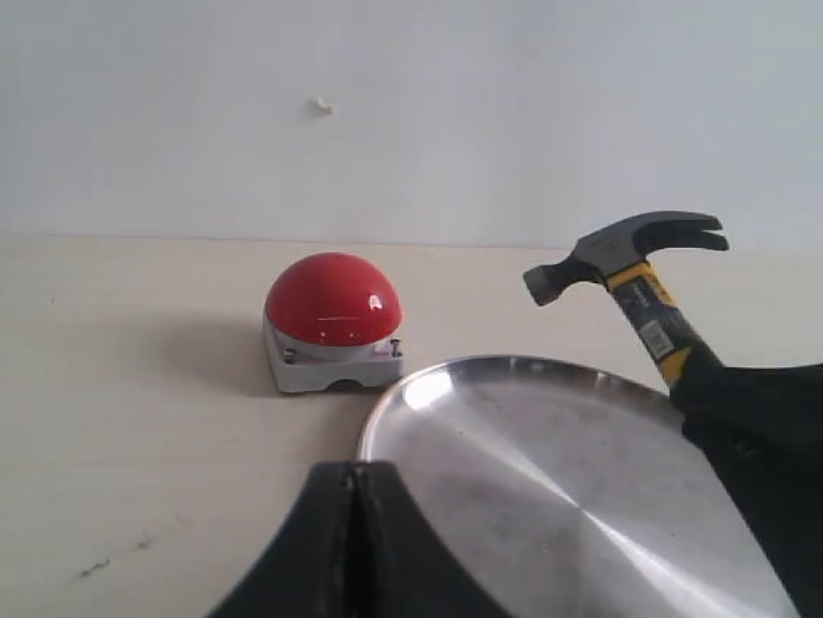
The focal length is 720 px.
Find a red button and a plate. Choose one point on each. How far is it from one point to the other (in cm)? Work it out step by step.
Red button: at (332, 300), depth ≈ 46.1 cm
Plate: at (573, 503), depth ≈ 41.2 cm
Gap across the image ≈ 18.0 cm
Depth gap = 46.1 - 41.2 = 4.9 cm
Total distance = √(gap across the image² + depth gap²) = √(18.0² + 4.9²) = 18.7 cm
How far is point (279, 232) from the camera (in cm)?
65.7
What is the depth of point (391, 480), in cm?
10.7
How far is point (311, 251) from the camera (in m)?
0.66
